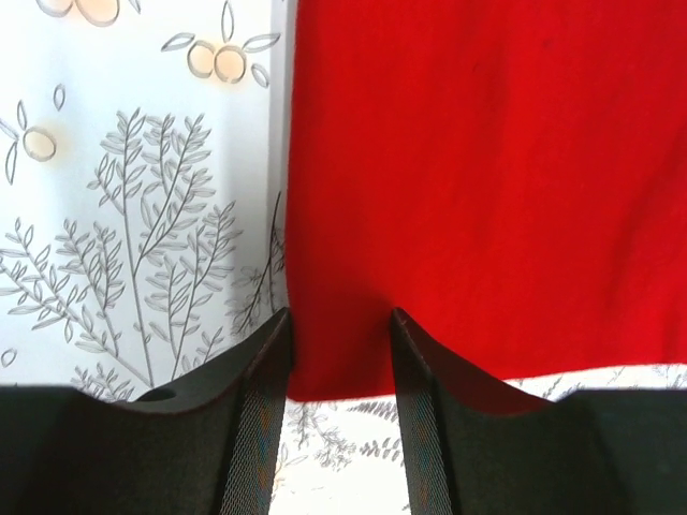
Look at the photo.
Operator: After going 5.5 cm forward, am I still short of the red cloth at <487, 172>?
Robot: no
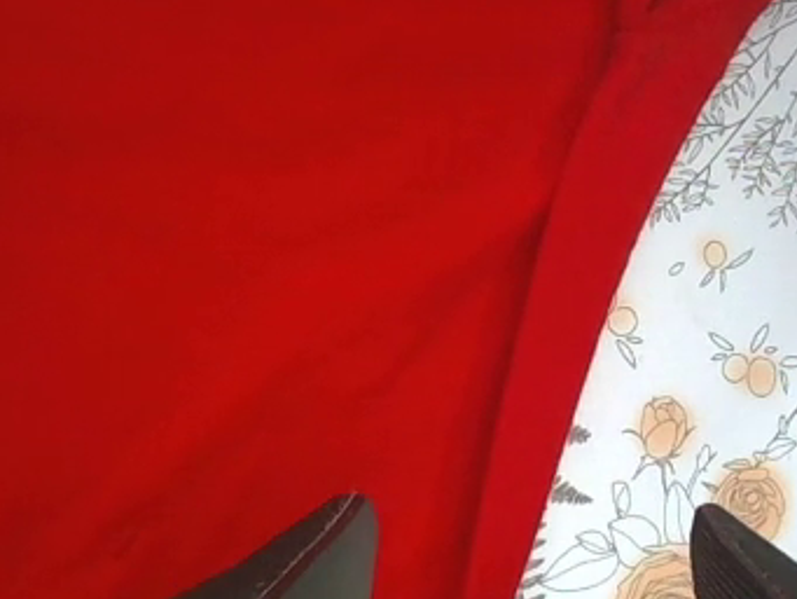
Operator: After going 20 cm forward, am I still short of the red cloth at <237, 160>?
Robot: no
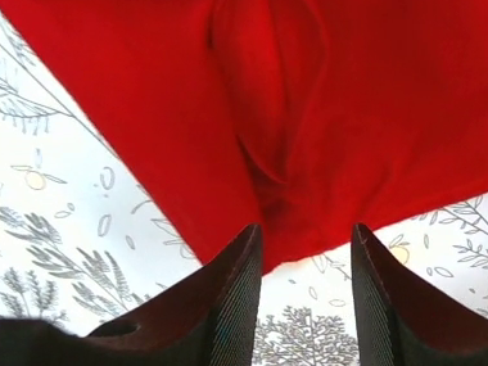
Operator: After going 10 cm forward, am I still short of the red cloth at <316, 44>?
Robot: no
